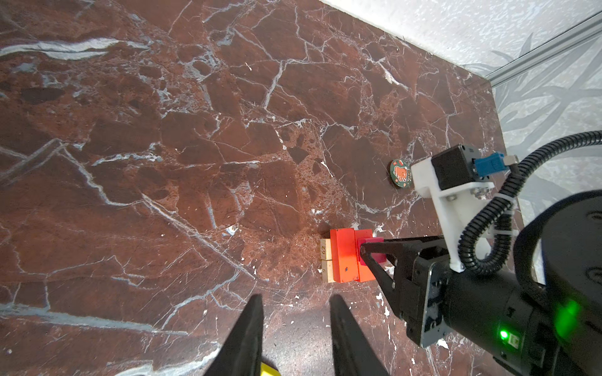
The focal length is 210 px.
Does the camera see the spot at pixel (101,297) from a shorter distance than the spot at pixel (447,146)? Return JSON.

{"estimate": true}

the camera and the spot at pixel (461,361) less than 20 centimeters apart? Return JSON.

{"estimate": false}

need distance the spot at pixel (432,324) to the spot at pixel (151,47)
I need it in cm. A rough figure will do. Return JSON.

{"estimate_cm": 37}

Is the camera more than 30 centimeters away from the spot at pixel (432,324)? Return JSON.

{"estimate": false}

What's the depth to the spot at pixel (151,47)? I need it in cm. A rough figure will do. Return JSON.

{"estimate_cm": 24}

How far from the camera would you say the spot at pixel (451,298) is? I need it in cm. A rough figure will do. Return JSON.

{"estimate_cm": 16}

Checking: how far is the spot at pixel (461,361) from the spot at pixel (447,146)? I need it in cm. A rough figure will do. Return JSON.

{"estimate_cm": 38}

Could you estimate how far the spot at pixel (129,174) is from the camera? I need it in cm. A rough figure will do. Return JSON.

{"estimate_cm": 21}

